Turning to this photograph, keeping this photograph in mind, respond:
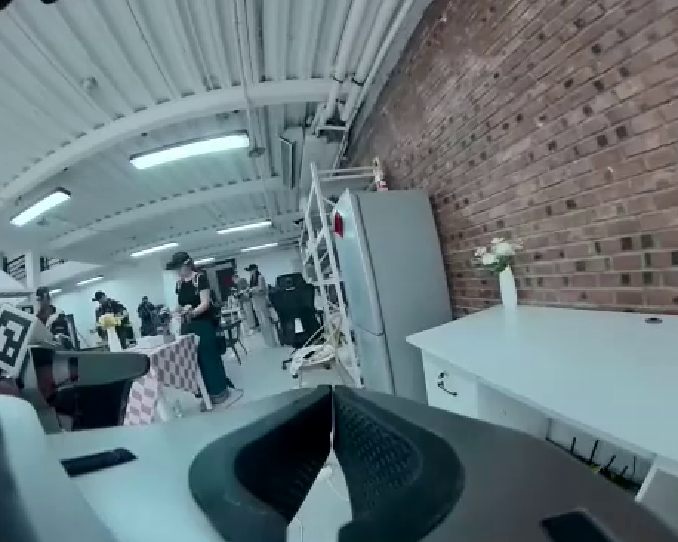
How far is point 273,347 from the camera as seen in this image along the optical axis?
12.483 ft

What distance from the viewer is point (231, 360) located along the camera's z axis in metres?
3.33

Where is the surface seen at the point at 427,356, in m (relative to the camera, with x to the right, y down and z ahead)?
(0.371, 0.356, 0.871)

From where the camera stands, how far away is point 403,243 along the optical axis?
1.30 metres

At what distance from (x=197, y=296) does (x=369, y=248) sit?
5.870 feet

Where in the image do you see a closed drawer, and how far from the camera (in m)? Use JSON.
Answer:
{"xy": [450, 388], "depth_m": 0.723}

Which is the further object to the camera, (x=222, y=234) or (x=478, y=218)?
(x=222, y=234)

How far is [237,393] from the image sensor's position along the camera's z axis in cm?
214.0

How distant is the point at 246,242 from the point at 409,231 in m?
3.89

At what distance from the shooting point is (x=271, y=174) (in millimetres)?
3459

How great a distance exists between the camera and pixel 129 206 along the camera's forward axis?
2.83 m

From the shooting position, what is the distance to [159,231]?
4.00 m

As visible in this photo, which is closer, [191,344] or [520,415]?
[520,415]

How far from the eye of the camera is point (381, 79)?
5.174 feet

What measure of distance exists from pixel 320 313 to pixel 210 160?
8.493 feet

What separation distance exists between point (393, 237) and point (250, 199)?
11.661 ft

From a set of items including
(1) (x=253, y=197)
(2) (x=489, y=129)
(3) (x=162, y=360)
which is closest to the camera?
(2) (x=489, y=129)

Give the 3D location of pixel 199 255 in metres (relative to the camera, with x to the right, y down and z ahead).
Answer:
(-2.911, -0.335, 4.182)
